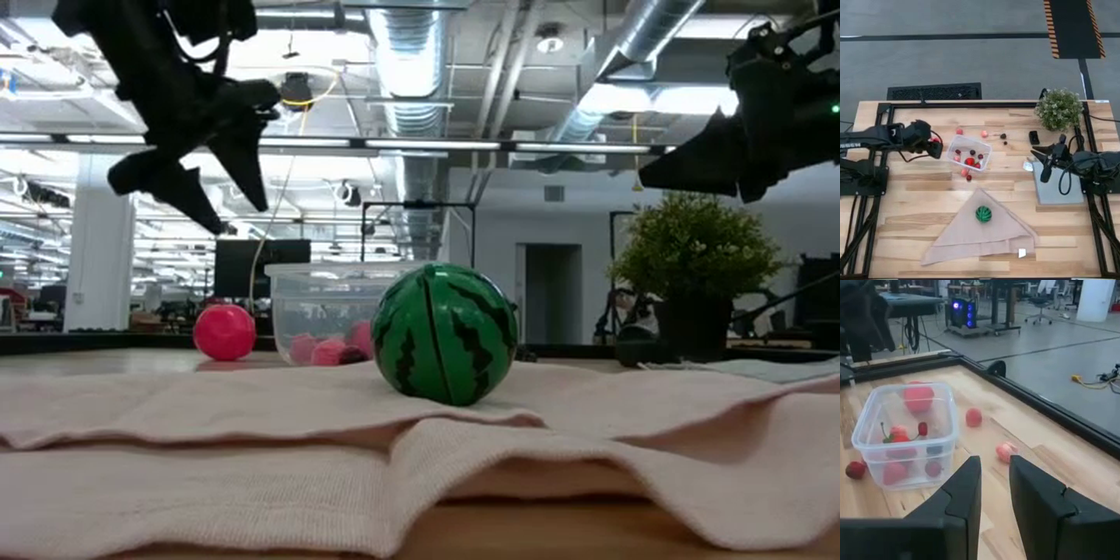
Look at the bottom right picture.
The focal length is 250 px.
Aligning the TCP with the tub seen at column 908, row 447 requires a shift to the left.
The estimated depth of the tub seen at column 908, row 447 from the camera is 10.8 in.
